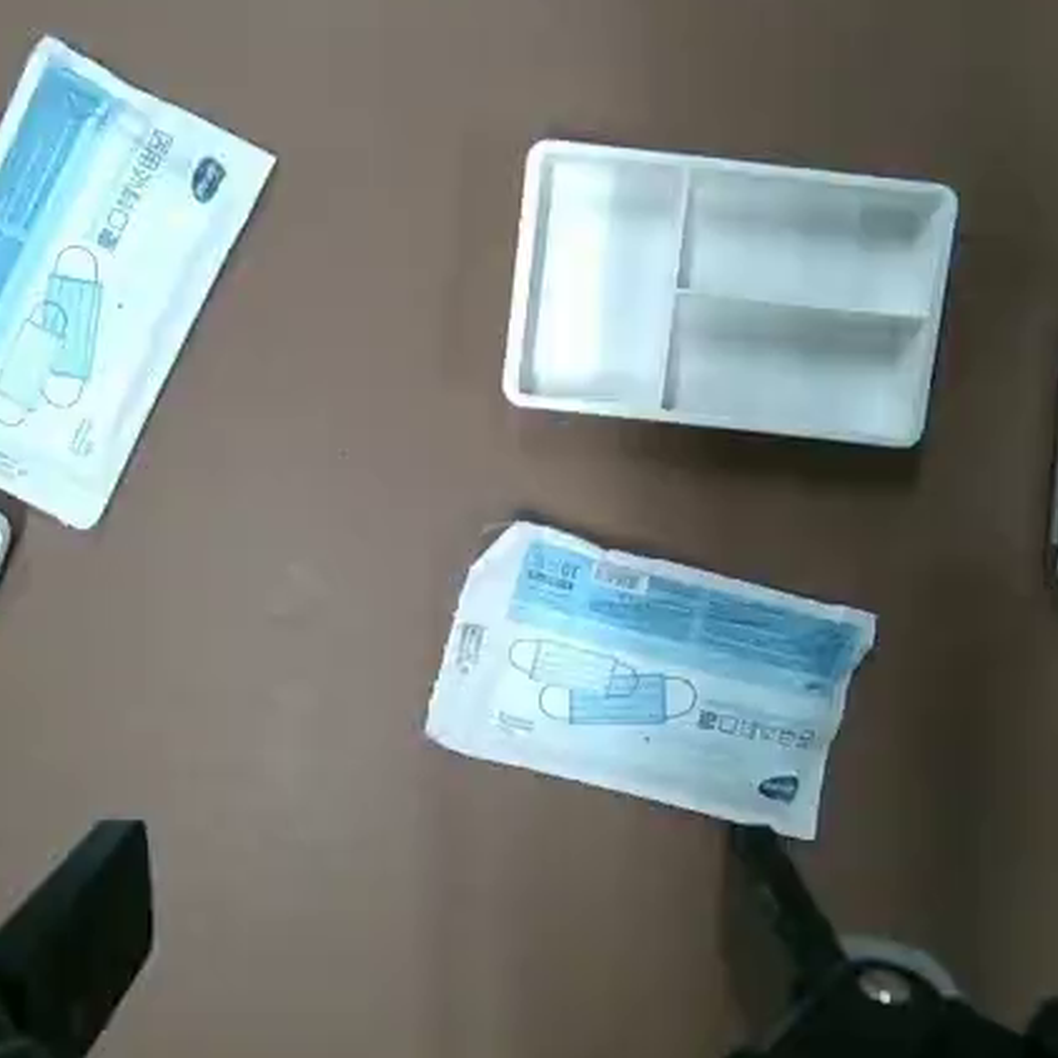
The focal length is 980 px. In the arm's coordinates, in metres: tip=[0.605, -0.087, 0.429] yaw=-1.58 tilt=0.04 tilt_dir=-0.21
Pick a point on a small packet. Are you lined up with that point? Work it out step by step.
Small packet: at (648, 678)
Going straight down, the gripper lands at: (485, 547)
Offset right in the image ≈ 0.096 m
Offset up in the image ≈ -0.076 m
Image right, in the arm's axes = (cos(yaw), sin(yaw)) = (cos(-1.58), sin(-1.58)) = (-0.009, -1.000)
Image up, in the arm's axes = (-sin(yaw), cos(yaw)) = (1.000, -0.009)
Move = offset right × image right + offset up × image up = 0.096 × (-0.009, -1.000) + (-0.076) × (1.000, -0.009) = (-0.077, -0.095) m
New position = tip + move = (0.605, -0.087) + (-0.077, -0.095) = (0.528, -0.182) m
Length of the move = √((-0.077)² + (-0.095)²) = 0.122 m
Lined up (within 0.02 m)? 0.122 ≥ 0.02, so no
